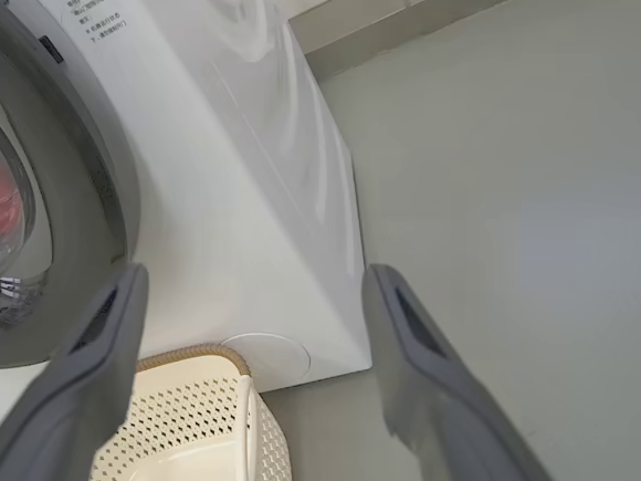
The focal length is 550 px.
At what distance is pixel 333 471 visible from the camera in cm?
59.1

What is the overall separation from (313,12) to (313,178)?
2.859ft

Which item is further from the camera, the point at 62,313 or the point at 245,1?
the point at 245,1

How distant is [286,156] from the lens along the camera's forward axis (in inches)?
22.15

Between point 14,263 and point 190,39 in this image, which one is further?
point 14,263

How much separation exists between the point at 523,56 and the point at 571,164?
0.310 m

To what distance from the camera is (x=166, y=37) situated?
14.38 inches

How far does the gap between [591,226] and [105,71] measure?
0.575m

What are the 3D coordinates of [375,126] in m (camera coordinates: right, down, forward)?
(0.096, -0.211, 1.033)

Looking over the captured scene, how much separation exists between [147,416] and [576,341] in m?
0.486

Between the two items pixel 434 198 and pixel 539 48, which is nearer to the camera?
pixel 434 198

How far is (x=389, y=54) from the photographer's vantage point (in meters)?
1.216

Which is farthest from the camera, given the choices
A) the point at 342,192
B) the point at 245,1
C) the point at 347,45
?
the point at 347,45

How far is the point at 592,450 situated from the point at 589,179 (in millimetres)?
361

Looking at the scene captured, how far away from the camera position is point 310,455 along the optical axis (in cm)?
61.3

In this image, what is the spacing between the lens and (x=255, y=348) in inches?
23.56

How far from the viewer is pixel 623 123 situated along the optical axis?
2.584 feet

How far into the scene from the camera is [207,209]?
0.463 metres

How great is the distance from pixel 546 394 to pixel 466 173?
0.371 metres

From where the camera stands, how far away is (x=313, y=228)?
0.570 meters

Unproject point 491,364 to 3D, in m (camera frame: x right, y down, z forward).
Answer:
(0.177, 0.132, 0.611)

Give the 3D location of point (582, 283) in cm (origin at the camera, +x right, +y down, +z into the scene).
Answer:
(28.2, 4.7, 63.9)

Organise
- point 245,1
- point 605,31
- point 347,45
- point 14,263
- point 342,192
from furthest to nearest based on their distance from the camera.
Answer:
point 347,45
point 605,31
point 342,192
point 245,1
point 14,263
